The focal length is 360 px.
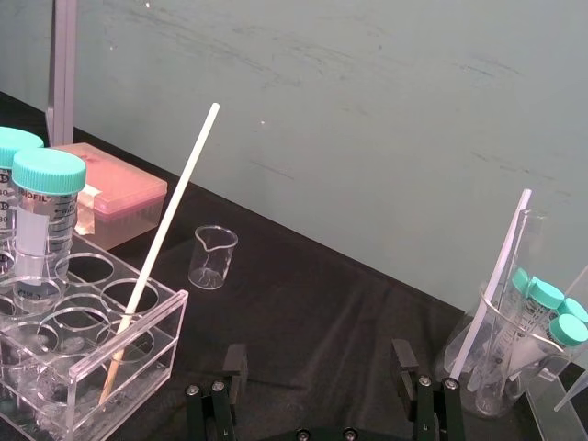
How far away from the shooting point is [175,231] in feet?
1.35

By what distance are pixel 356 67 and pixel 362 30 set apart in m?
0.06

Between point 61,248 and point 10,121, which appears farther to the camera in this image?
point 10,121

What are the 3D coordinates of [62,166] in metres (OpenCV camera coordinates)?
(-0.130, -0.033, 0.199)

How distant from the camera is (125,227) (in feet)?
1.14

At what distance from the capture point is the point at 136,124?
867 mm

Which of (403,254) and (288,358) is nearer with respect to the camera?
(288,358)

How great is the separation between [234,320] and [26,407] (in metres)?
0.16

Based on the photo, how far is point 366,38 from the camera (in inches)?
25.54

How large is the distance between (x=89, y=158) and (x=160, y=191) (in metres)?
0.08

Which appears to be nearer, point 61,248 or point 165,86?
point 61,248

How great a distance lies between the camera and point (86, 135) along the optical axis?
0.56 m

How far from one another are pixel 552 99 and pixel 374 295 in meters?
0.47

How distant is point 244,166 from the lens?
812mm

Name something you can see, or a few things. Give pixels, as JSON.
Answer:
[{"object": "thermometer", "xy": [158, 243]}, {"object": "rack", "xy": [137, 354]}]

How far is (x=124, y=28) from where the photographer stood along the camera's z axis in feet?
2.60

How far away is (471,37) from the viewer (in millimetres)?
600

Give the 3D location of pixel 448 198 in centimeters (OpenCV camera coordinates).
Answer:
(29.1, -5.3, 69.4)
